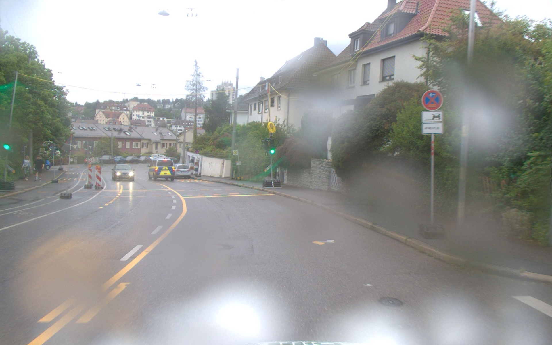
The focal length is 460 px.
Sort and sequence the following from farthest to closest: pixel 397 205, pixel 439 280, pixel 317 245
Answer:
pixel 397 205, pixel 317 245, pixel 439 280

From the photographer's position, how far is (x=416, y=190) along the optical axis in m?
15.4

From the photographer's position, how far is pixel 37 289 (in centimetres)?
582

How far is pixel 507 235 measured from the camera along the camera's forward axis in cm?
991

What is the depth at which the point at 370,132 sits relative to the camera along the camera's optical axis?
1818cm

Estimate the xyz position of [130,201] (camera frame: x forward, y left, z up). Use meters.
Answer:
(20.66, 6.67, -1.36)

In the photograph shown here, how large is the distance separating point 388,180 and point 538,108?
267 inches

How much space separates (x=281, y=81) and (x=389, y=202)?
37.5 m

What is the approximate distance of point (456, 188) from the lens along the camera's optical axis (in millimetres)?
12806

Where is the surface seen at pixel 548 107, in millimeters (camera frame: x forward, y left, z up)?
(10896, -6285, 1396)

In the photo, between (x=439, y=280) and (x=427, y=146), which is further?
(x=427, y=146)

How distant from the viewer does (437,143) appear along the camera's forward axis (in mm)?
13627

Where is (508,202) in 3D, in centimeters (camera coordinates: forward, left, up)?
(1048, -515, -71)

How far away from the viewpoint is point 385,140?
18.5 m

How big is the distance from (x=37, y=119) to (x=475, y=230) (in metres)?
37.3

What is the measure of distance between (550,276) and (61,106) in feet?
157

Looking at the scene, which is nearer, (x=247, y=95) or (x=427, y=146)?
(x=427, y=146)

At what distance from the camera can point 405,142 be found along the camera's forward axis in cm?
1584

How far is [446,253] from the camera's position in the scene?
762cm

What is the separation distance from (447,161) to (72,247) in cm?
1023

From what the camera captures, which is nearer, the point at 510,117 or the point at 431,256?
the point at 431,256

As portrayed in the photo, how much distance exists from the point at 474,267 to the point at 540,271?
0.90m

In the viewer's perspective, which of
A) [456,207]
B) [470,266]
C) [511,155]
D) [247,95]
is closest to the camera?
[470,266]
